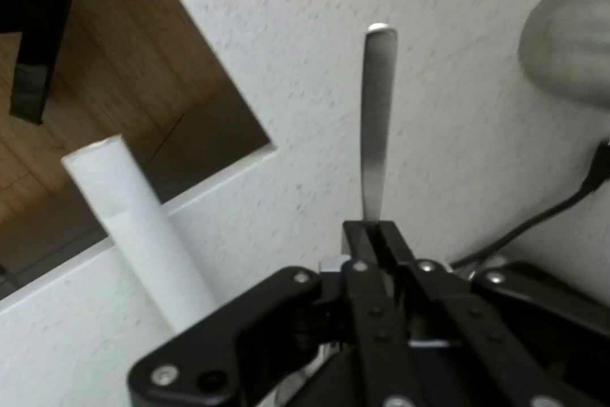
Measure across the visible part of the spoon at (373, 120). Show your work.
Real span: about 1.3 cm
Opposite edges: (360, 120), (389, 122)
Apparent span = sqrt((389 - 360)^2 + (122 - 120)^2) = 29 px
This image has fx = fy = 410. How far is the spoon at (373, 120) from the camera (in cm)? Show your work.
Distance = focal length * real span / apparent span = 410 * 1.3 / 29 = 18.4 cm
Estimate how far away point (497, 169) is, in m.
0.347
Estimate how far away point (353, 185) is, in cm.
34.4
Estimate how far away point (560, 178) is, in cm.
35.7
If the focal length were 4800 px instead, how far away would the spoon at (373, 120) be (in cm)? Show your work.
Distance = focal length * real span / apparent span = 4800 * 1.3 / 29 = 215.2 cm
